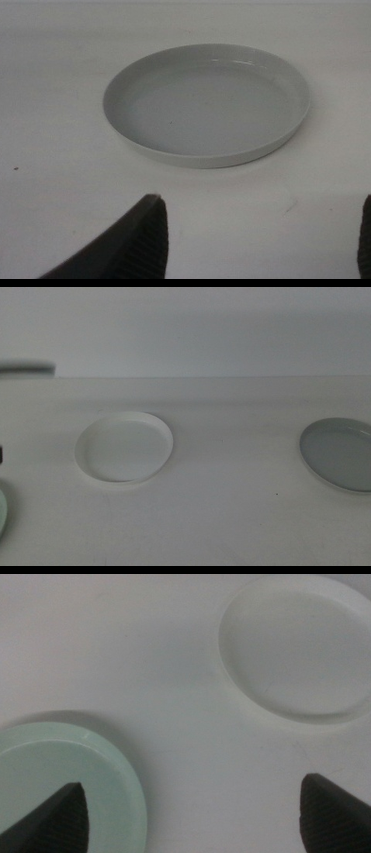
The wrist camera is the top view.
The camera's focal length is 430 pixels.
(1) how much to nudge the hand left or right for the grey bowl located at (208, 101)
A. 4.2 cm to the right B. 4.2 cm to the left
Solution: B
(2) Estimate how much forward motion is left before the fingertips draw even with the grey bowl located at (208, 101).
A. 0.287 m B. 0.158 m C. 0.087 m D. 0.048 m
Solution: A
